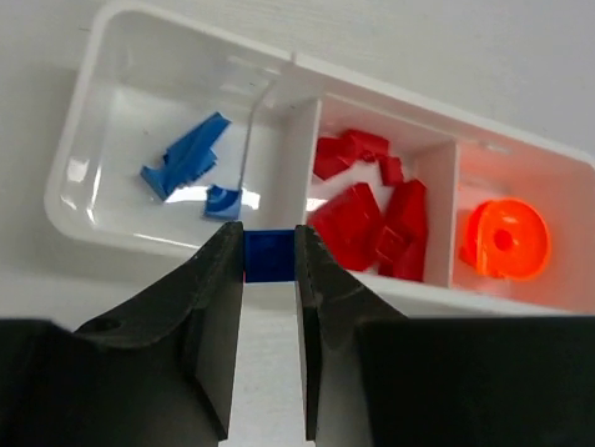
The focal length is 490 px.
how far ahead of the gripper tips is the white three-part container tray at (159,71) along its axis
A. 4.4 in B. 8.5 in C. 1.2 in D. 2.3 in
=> A
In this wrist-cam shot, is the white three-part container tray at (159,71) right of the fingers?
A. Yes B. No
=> B
